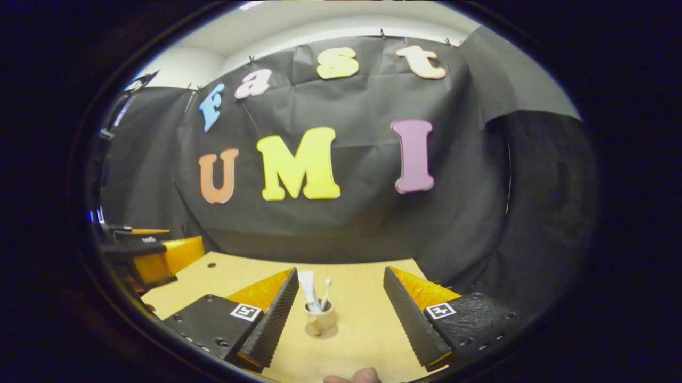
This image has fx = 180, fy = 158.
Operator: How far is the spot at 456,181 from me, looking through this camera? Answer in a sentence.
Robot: Seen from the camera, the spot at 456,181 lies at a depth of 65.6 cm.
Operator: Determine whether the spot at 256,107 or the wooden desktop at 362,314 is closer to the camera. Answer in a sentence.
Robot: The spot at 256,107 and the wooden desktop at 362,314 differ in depth, and the closer of them is the wooden desktop at 362,314.
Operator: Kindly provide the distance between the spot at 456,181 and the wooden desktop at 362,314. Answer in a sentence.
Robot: Going straight from the spot at 456,181 to the wooden desktop at 362,314 covers 71.4 cm.
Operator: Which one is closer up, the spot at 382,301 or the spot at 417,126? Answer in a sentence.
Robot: In the depth comparison of the spot at 382,301 and the spot at 417,126, the closer one is the spot at 382,301.
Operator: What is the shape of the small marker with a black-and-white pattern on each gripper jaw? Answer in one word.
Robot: Square
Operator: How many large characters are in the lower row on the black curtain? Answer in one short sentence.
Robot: There are three characters in the lower row.
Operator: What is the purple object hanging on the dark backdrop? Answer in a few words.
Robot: A letter I
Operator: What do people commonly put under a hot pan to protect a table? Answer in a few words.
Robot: A trivet or heatproof mat
